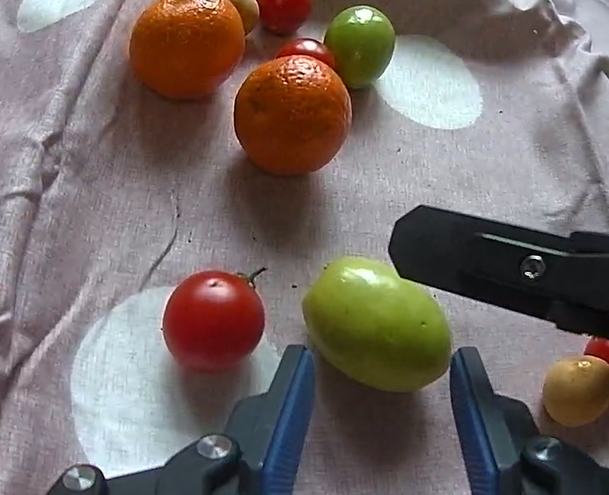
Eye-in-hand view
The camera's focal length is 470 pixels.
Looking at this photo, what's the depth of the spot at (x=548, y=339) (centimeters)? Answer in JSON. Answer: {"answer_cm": 16.6}
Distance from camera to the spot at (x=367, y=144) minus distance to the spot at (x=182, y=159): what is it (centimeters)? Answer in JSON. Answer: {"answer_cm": 2.8}
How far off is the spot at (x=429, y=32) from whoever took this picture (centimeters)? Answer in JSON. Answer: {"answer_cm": 24.6}
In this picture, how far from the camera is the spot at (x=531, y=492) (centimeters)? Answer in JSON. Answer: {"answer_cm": 6.6}
